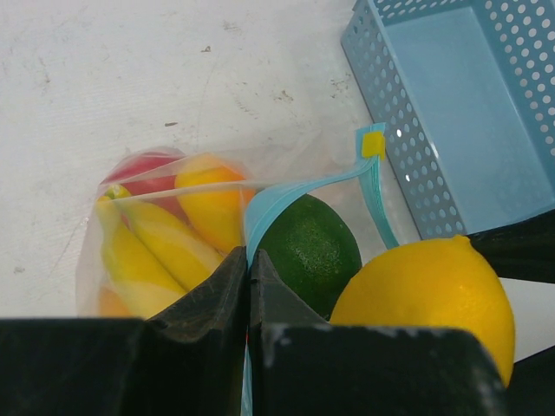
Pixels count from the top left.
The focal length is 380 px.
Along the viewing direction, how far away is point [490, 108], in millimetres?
It's roughly 462mm from the lens.
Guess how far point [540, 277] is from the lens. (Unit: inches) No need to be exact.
7in from the camera.
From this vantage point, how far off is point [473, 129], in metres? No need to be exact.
0.45m, roughly.
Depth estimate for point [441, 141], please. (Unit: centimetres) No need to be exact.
44cm, roughly.
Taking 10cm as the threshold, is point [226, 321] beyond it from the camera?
no
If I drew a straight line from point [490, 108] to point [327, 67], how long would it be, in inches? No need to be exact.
About 8in apart.
